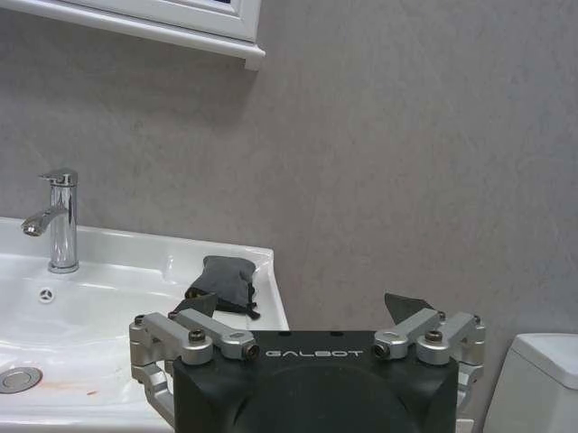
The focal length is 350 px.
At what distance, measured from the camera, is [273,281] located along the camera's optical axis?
2.205 feet

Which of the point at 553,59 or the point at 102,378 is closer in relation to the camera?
the point at 102,378

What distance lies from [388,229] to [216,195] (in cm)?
39.8

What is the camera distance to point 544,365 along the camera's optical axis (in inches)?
31.91

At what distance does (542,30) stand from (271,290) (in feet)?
2.641

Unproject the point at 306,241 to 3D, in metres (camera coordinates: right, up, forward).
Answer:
(0.052, -0.049, 0.796)

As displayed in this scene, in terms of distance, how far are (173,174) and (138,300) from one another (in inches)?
10.10

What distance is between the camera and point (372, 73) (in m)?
0.731

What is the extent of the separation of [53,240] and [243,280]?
0.353 metres

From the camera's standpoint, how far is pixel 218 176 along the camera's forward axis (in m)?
0.735

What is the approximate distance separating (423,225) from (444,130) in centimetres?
22.1

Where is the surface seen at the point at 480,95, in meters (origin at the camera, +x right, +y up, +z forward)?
(0.435, 0.275, 0.772)

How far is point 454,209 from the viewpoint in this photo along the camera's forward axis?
826 mm

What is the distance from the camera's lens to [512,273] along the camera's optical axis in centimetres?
88.5

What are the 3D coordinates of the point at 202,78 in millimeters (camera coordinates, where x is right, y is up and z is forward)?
(-157, 277, 687)

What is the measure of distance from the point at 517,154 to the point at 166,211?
2.645 ft

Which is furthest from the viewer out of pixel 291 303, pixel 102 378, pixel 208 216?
pixel 291 303

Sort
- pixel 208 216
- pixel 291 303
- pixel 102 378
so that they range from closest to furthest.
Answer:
1. pixel 102 378
2. pixel 208 216
3. pixel 291 303

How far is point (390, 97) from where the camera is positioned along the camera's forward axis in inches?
29.44

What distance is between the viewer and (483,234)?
850mm

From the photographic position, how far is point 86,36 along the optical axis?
2.107 feet

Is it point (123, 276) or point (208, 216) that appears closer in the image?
point (123, 276)

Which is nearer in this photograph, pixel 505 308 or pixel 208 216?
pixel 208 216
